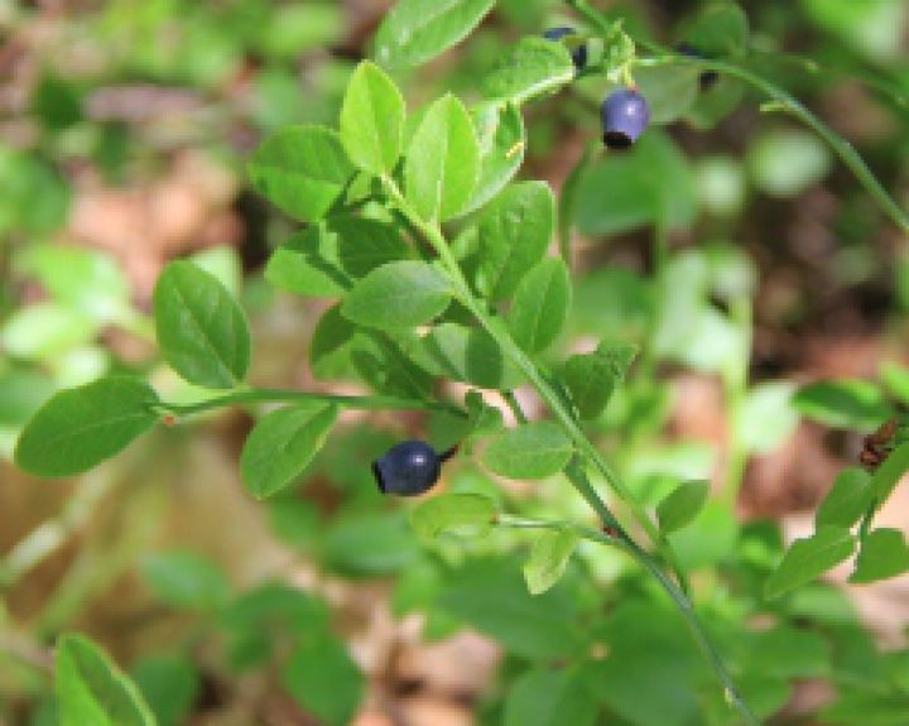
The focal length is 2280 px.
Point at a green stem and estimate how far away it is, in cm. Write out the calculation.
Pixel: (529, 369)
Edges: (381, 179), (681, 577)
Span in the image = √((681 − 381)² + (577 − 179)²) = 498 px
Physical span ≈ 6.0 cm
Depth = focal length × physical span / span in the image = 2280 × 6.0 / 498 = 27.5 cm
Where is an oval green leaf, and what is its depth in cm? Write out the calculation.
Pixel: (86, 426)
Edges: (15, 461), (154, 392)
Span in the image = √((154 − 15)² + (461 − 392)²) = 155 px
Physical span ≈ 1.9 cm
Depth = focal length × physical span / span in the image = 2280 × 1.9 / 155 = 27.9 cm
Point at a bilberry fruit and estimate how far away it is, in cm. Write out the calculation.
Pixel: (409, 469)
Edges: (376, 479), (453, 452)
Span in the image = √((453 − 376)² + (479 − 452)²) = 82 px
Physical span ≈ 1.0 cm
Depth = focal length × physical span / span in the image = 2280 × 1.0 / 82 = 27.8 cm
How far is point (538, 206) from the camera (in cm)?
27.9
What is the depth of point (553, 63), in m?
0.282
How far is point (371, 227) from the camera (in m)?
0.282
